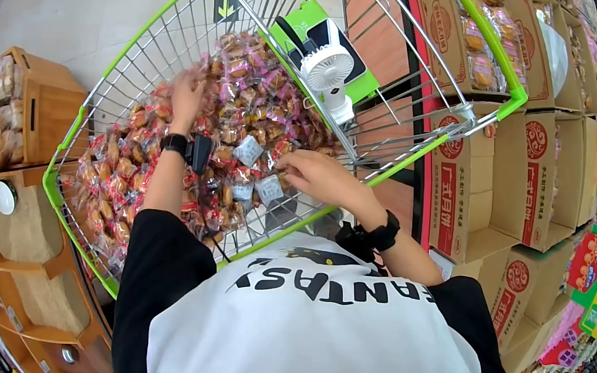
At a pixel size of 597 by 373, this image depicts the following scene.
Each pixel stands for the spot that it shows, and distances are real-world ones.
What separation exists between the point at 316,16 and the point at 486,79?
443 millimetres

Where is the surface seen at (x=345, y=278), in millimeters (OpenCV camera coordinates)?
(50, 100, 265)

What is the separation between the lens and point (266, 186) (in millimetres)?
660

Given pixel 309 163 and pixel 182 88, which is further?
pixel 182 88

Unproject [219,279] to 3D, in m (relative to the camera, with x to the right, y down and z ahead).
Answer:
(-0.084, 0.102, 0.257)

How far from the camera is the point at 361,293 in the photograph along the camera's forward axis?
23.9 centimetres

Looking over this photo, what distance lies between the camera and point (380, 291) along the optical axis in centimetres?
24.0

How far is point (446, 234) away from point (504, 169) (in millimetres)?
291

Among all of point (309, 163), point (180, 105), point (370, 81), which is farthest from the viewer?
point (370, 81)

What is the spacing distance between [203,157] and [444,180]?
1.866 ft

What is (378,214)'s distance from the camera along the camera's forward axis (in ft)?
1.106

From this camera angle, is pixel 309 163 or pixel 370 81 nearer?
pixel 309 163

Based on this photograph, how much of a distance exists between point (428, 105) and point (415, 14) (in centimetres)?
27.8

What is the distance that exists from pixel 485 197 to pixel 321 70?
68.5 centimetres

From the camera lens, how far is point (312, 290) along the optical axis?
230mm

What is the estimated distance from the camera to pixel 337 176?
341 millimetres

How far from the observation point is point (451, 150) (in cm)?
54.7

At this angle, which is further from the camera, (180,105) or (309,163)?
(180,105)

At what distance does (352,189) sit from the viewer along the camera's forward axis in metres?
0.337

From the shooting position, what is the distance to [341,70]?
39.2 cm

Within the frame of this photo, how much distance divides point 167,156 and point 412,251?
0.413m

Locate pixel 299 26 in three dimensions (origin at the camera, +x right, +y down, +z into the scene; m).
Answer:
(0.001, -0.353, 0.497)

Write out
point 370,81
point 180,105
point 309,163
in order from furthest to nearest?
point 370,81 → point 180,105 → point 309,163
